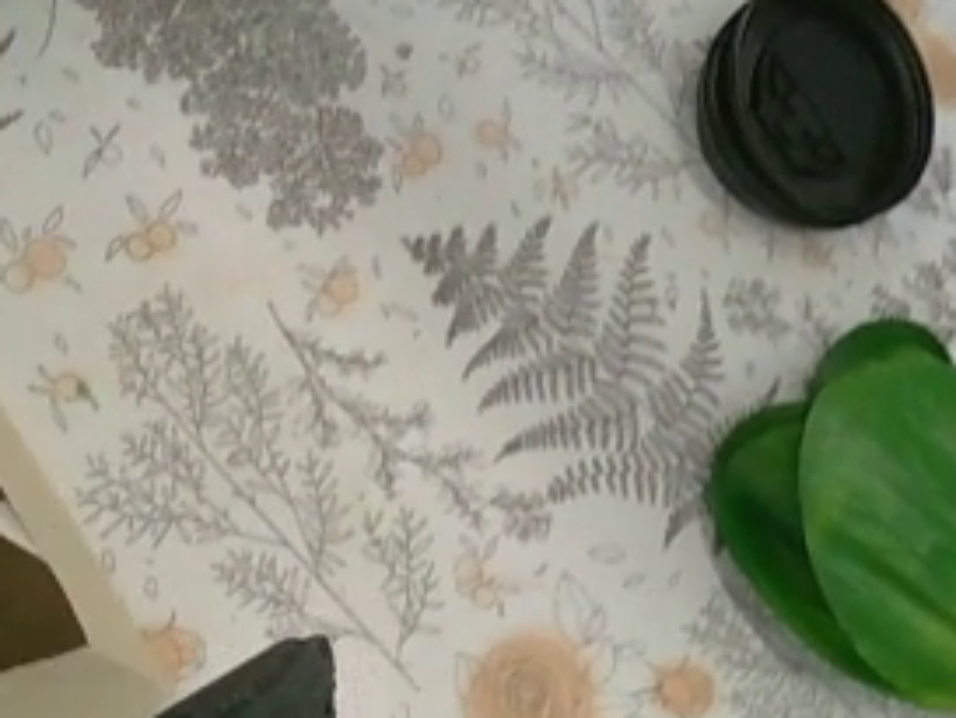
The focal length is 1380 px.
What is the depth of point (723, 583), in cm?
49.6
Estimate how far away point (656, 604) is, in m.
0.488
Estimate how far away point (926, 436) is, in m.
0.453
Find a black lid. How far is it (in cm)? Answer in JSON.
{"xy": [817, 117], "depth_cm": 50.9}
